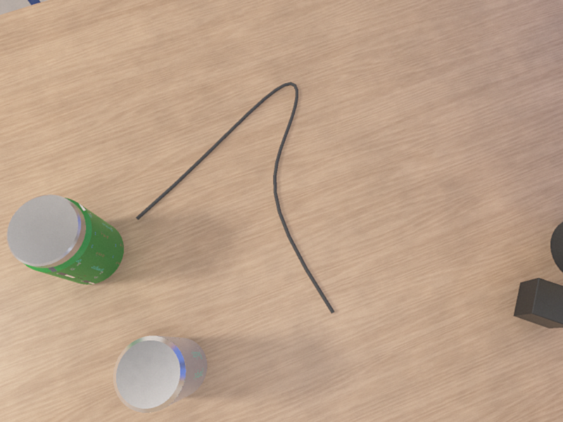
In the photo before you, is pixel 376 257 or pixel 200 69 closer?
pixel 376 257

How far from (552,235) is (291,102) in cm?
38.0

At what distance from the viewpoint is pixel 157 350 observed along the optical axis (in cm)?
40.0

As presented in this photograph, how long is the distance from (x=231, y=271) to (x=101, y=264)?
151mm

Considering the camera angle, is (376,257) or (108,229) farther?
(376,257)

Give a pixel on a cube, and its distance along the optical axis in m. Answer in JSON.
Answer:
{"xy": [540, 303], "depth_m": 0.486}

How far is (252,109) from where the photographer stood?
604 millimetres

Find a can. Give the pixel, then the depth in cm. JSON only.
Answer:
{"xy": [158, 372], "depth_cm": 39.5}

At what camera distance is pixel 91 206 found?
0.570m

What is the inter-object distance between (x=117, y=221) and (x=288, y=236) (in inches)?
8.71

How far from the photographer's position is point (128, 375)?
1.292 feet

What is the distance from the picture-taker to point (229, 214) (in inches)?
22.24

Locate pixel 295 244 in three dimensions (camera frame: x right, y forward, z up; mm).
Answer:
(17, 549, -42)

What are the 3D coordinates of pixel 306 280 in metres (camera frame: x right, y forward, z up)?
(0.031, 0.539, -0.085)

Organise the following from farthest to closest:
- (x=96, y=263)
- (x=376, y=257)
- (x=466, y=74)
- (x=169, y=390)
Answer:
(x=466, y=74) > (x=376, y=257) > (x=96, y=263) > (x=169, y=390)

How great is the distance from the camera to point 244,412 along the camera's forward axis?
496 millimetres

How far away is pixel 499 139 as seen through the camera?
59.2 centimetres

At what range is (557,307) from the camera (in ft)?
1.591

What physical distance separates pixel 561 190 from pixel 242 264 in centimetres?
42.4
